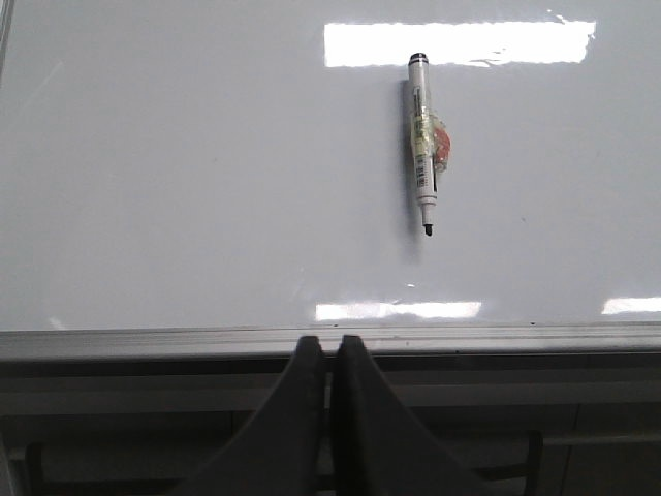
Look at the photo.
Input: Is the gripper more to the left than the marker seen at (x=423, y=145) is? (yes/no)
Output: Yes.
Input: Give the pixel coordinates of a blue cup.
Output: No blue cup in this image.
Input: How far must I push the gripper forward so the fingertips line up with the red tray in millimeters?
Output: Not found.
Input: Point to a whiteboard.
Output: (x=187, y=176)
